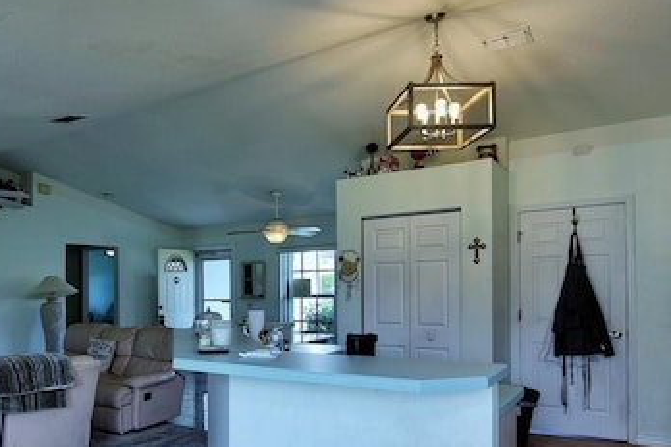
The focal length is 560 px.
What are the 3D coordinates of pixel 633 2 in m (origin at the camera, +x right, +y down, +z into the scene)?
(1.56, -1.17, 3.41)

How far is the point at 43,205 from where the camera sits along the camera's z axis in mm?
6977

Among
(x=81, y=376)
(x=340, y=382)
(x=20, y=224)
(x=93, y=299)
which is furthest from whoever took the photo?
(x=93, y=299)

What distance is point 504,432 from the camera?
2.18 m

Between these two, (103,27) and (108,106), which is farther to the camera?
(108,106)

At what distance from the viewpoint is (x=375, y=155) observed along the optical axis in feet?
18.6

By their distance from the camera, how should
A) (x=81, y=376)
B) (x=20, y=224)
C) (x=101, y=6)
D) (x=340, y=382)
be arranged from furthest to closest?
(x=20, y=224) > (x=81, y=376) > (x=101, y=6) > (x=340, y=382)

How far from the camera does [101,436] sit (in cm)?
442

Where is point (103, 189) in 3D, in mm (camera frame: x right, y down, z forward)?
(-3209, -465, 7362)

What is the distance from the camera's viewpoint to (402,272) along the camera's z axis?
509cm

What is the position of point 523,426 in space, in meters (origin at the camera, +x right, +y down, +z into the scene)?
(1.49, 1.66, 4.65)

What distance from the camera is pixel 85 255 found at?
327 inches

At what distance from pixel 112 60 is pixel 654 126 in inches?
164

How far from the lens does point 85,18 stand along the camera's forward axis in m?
2.82

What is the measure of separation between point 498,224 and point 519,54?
58.3 inches

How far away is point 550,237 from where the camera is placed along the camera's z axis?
5.26 meters

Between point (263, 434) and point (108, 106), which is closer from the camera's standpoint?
point (263, 434)

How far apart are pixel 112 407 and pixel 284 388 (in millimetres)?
3003

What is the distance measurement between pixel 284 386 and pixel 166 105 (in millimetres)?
3455

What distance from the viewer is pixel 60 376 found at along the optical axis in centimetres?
313

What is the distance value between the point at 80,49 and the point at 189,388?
4.39 meters

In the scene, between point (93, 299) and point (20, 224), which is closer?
point (20, 224)

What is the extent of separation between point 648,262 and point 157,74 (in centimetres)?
413
